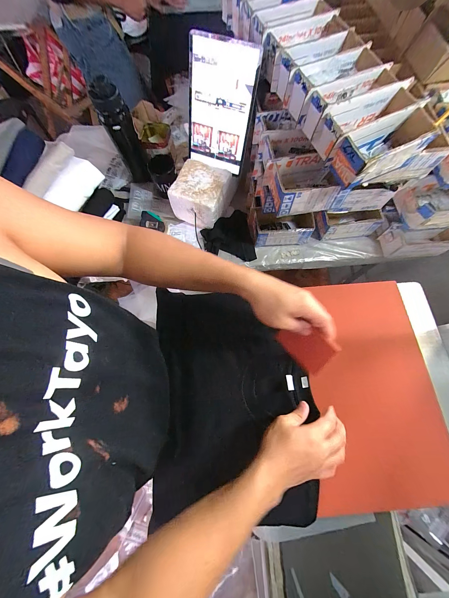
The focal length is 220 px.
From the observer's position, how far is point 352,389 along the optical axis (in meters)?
0.441

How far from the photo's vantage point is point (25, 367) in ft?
0.525

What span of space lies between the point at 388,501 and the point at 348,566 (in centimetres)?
20.7

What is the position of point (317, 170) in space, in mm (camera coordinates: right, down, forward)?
(216, -296, 510)

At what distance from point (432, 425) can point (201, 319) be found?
19.11 inches

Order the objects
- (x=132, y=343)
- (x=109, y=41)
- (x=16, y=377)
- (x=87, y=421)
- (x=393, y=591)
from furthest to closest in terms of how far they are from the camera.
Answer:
(x=109, y=41) > (x=393, y=591) > (x=132, y=343) > (x=87, y=421) > (x=16, y=377)

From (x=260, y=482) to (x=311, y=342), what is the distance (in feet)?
0.661

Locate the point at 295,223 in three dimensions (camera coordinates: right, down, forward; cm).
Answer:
(22.1, -23.6, 68.6)

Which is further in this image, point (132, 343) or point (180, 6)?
point (180, 6)

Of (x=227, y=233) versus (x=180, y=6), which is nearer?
(x=227, y=233)

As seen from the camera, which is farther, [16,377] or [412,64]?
[412,64]

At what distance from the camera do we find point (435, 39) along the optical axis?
0.492m

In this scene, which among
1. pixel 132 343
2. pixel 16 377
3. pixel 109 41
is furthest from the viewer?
pixel 109 41

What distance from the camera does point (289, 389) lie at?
400 mm

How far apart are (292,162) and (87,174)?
18.22 inches

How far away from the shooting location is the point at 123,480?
241 millimetres

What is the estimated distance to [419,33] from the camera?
0.502m

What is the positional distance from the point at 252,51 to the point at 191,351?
64.1cm

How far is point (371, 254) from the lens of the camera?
2.123 ft

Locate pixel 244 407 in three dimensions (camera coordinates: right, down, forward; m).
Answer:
(0.038, 0.208, 0.421)

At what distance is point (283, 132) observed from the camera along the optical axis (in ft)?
1.629

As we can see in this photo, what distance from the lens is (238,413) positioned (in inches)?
16.49

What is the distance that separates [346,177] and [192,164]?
1.399 ft
